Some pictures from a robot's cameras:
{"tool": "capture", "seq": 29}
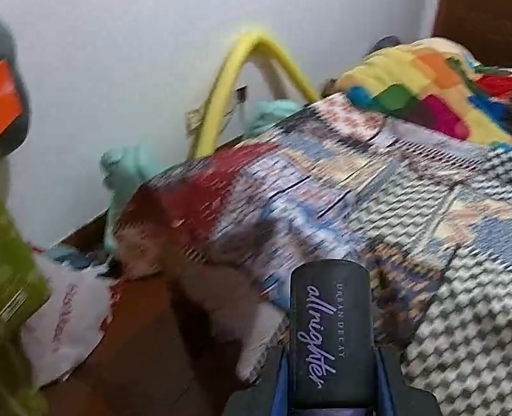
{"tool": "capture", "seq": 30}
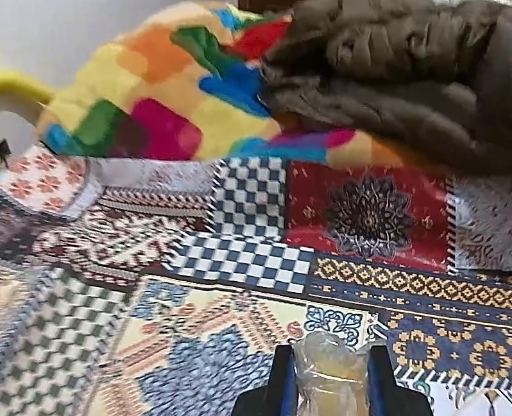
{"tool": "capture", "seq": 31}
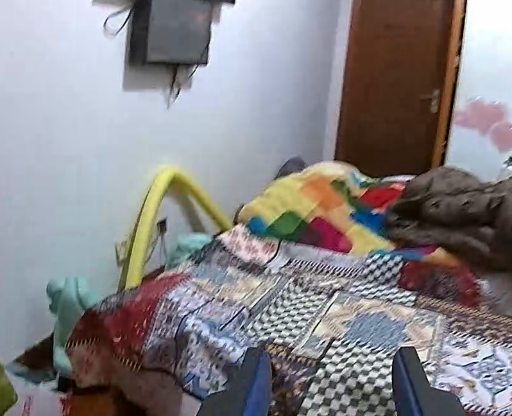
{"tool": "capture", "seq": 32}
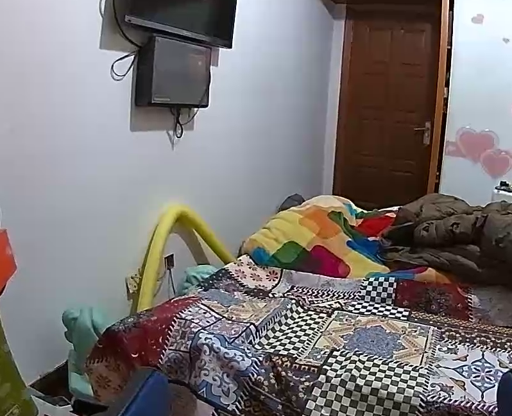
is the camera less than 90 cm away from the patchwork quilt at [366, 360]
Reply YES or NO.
YES
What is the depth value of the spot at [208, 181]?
~199.8 cm
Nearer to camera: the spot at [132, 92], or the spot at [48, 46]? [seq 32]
The spot at [48, 46]
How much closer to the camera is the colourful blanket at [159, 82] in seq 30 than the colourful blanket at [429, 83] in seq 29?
24.2 cm
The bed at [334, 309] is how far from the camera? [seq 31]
~76.2 cm
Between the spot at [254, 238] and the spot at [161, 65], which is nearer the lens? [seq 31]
The spot at [254, 238]
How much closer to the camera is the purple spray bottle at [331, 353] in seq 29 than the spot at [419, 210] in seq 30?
33.5 cm
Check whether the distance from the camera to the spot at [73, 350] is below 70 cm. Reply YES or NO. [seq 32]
NO
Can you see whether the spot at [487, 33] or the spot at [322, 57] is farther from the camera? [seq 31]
The spot at [322, 57]
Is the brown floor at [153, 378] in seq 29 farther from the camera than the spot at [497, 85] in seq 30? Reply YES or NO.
YES
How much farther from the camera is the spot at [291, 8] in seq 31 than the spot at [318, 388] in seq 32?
168.4 cm
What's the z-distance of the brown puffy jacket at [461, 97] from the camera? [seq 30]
~38.4 cm
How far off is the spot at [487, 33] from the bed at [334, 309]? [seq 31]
~222.3 cm
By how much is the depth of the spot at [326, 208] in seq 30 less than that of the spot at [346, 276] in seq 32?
63.9 cm
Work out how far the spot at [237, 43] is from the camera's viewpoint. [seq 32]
~201.8 cm
